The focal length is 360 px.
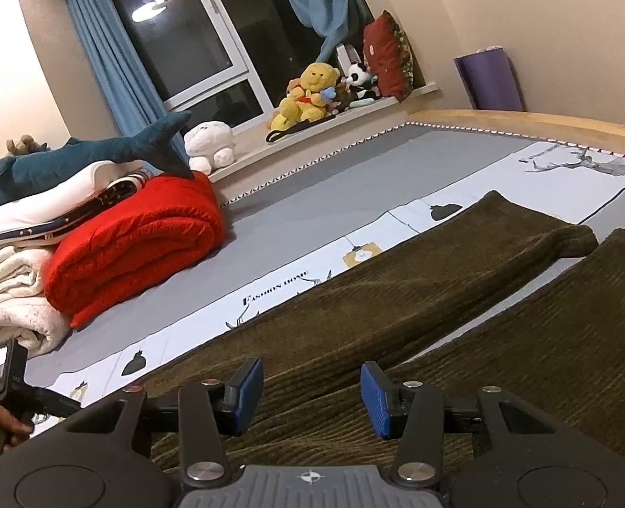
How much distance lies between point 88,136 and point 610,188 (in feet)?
6.020

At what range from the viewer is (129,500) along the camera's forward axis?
4.2cm

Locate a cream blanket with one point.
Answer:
[0, 298]

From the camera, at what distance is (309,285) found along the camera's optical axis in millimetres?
557

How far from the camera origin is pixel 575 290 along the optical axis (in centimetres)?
28.4

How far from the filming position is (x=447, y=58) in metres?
1.298

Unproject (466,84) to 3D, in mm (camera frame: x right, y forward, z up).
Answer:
(575, 1152, 647)

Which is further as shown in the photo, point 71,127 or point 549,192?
point 71,127

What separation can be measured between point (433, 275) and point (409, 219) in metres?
0.209

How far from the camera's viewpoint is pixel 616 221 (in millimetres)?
342

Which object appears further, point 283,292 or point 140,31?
point 140,31

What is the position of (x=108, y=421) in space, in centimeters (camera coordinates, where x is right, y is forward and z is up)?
(-5.1, 7.1, -4.0)

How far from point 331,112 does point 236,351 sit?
1.335 m

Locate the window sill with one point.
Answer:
(337, 122)

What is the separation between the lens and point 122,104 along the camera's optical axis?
1.676 metres

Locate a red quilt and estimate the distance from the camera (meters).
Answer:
[139,255], 0.875 meters

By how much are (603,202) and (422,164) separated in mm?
510

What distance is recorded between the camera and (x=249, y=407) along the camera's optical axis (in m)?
0.102

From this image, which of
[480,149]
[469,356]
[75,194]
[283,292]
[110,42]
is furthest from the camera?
[110,42]

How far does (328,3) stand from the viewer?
1.580 m
